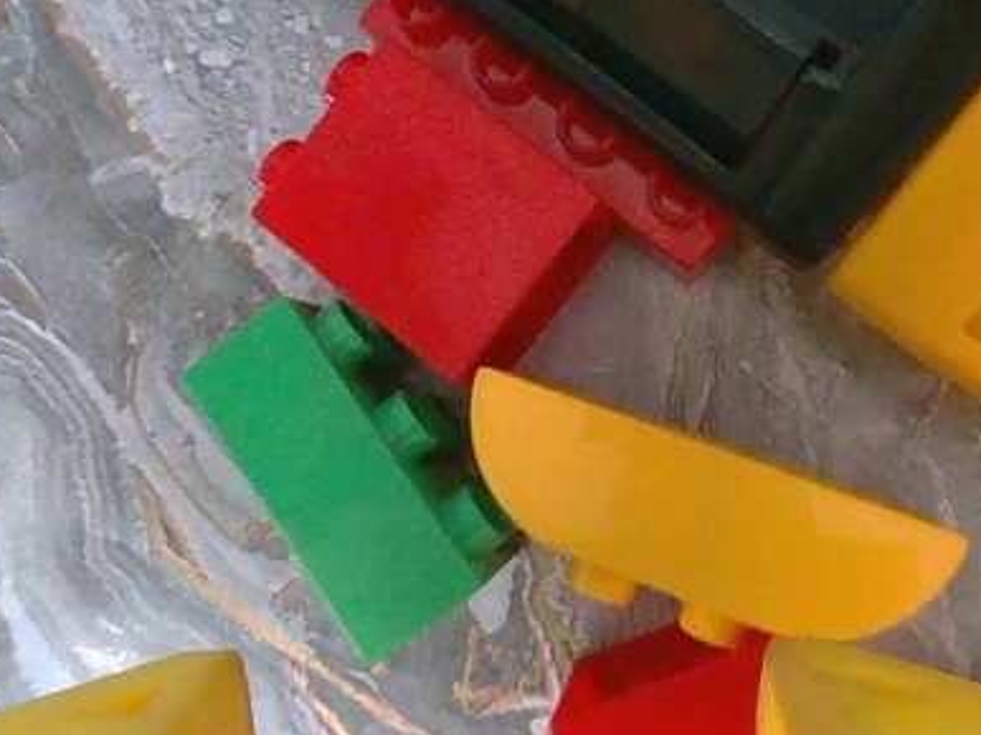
Query: If I exchange the positions of the red lego at pixel <624, 171> and the long green brick at pixel <353, 462>, which way does the long green brick at pixel <353, 462> travel in this photo, left or right?
Result: right
Query: If the robot must leave behind whichever item appears nearer the top of the photo, which of the long green brick at pixel <353, 462> or the red lego at pixel <624, 171> does it take?
Result: the long green brick
Query: In top-left-origin pixel coordinates, is the y of the red lego at pixel <624, 171> minus the y of the long green brick at pixel <353, 462> positive or negative?
Result: negative
Query: Which arrow key, left or right, moves a cursor on this image from the long green brick at pixel <353, 462> toward the red lego at pixel <624, 171>?
Result: right
